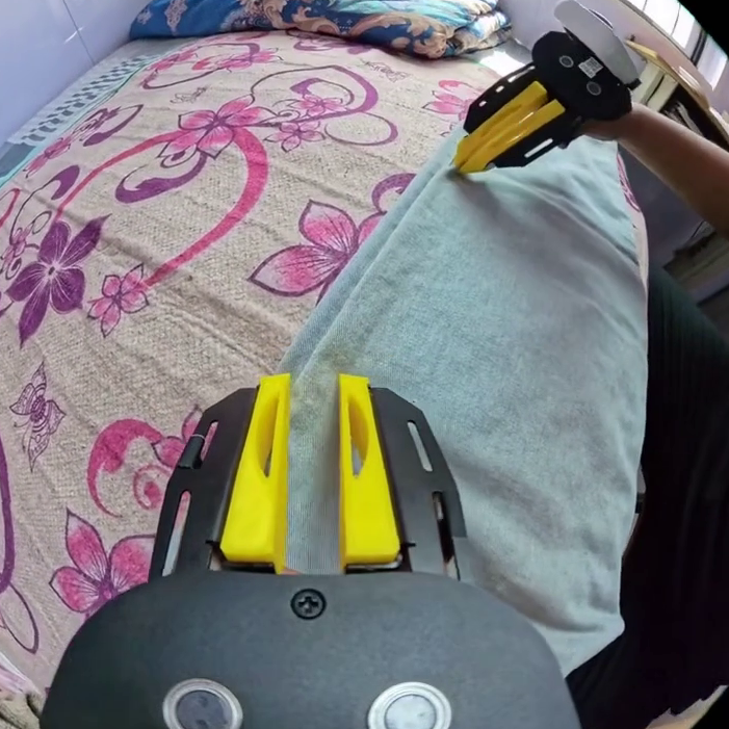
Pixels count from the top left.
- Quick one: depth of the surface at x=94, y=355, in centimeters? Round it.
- 17 centimeters
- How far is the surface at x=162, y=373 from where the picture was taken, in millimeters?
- 171 millimeters
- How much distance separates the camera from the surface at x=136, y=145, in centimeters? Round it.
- 24 centimeters
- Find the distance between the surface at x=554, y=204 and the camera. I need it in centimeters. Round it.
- 26 centimeters
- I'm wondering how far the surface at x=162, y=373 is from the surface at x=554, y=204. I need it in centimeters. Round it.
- 40 centimeters
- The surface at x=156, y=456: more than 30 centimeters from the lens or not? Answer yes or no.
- No
